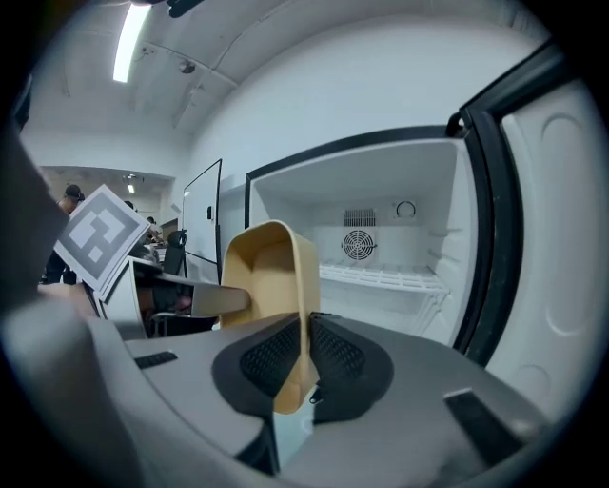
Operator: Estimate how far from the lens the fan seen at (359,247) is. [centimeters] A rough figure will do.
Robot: Depth: 37 cm.
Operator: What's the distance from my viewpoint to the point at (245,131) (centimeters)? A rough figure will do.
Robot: That's 112 cm.
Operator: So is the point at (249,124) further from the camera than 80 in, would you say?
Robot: no
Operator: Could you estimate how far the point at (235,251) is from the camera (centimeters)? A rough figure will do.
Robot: Looks like 16 cm.
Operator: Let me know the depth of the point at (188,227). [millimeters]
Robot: Looks like 1563 mm.
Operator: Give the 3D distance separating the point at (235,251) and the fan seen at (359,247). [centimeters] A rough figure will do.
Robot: approx 31 cm
